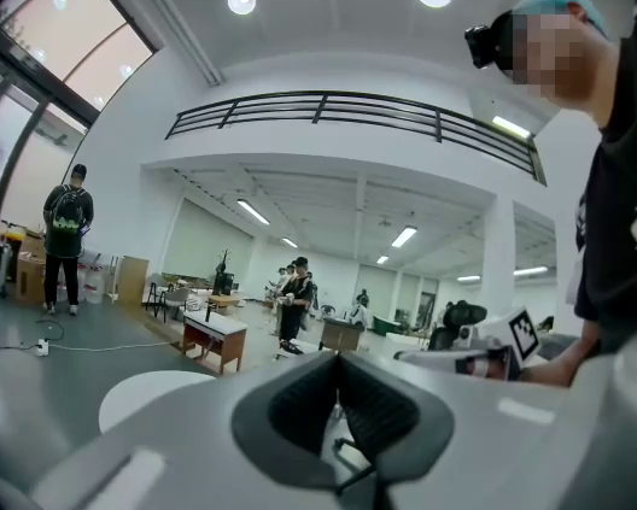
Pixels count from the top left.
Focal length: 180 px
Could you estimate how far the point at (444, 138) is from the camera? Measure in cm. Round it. 167 cm
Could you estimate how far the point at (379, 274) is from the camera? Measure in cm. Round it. 639 cm
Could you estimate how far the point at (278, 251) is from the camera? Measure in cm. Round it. 641 cm
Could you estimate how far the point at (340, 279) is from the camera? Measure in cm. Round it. 635 cm
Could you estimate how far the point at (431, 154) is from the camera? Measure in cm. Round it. 149 cm
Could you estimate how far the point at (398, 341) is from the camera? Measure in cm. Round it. 334 cm
